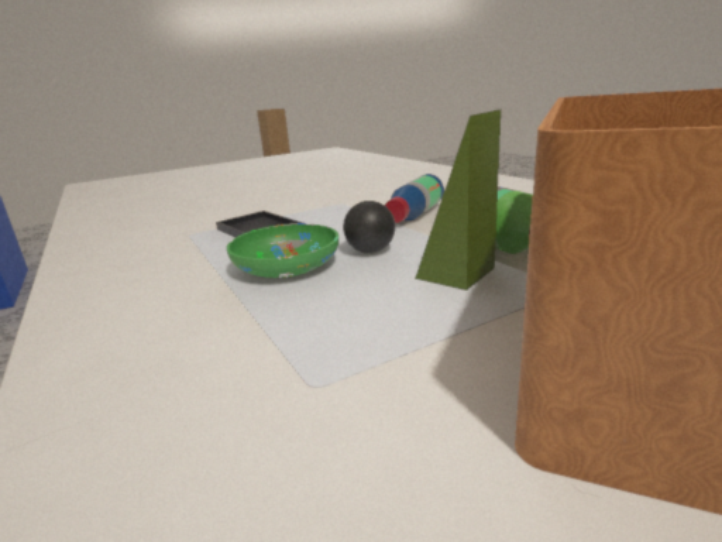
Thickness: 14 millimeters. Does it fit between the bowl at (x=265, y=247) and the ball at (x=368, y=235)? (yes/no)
No.

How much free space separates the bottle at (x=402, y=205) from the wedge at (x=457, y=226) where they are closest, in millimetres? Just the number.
113

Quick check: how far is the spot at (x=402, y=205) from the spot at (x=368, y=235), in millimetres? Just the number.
110

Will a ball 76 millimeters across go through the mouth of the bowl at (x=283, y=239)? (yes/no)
Yes.

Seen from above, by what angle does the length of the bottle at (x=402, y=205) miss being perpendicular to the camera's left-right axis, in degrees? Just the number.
30

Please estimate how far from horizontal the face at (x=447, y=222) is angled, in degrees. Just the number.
90

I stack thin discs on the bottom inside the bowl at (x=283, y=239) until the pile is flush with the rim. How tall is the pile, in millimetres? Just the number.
23

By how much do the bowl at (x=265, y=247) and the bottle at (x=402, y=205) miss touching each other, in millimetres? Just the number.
100

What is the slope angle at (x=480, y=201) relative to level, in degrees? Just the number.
90

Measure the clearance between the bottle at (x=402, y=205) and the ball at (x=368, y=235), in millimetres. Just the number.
56

